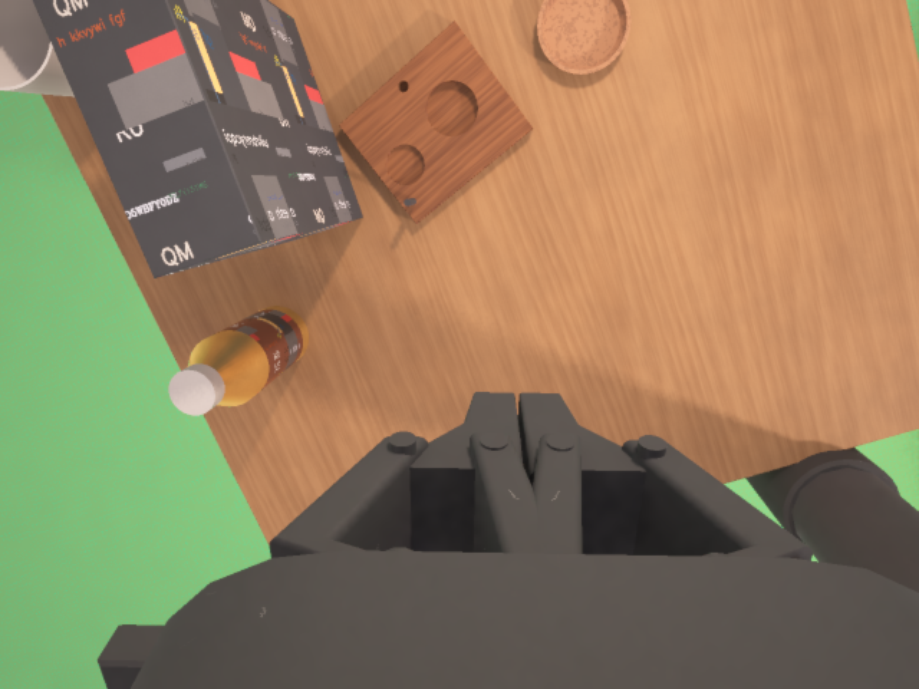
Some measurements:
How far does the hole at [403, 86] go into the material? approximately 0.9 centimeters
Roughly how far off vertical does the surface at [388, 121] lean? approximately 90°
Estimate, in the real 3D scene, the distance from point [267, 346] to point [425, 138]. approximately 19.2 centimeters
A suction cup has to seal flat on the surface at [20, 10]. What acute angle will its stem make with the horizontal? approximately 4°
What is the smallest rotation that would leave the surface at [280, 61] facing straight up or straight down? approximately 90°
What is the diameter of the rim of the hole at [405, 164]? approximately 3.0 centimeters
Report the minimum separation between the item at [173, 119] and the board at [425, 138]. approximately 0.8 centimeters
